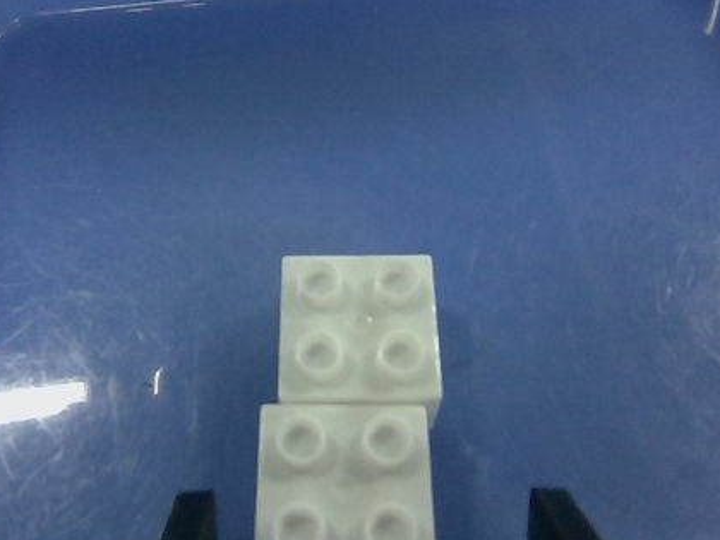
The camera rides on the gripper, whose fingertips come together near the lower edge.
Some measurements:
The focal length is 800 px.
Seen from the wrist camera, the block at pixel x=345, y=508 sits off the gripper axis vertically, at 0.4 inches up.
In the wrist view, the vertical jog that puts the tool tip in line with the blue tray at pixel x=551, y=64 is 3.9 inches up.
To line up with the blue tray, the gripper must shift right.
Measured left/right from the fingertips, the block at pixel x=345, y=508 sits 0.2 inches left.
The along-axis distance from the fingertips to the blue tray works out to 3.0 inches.
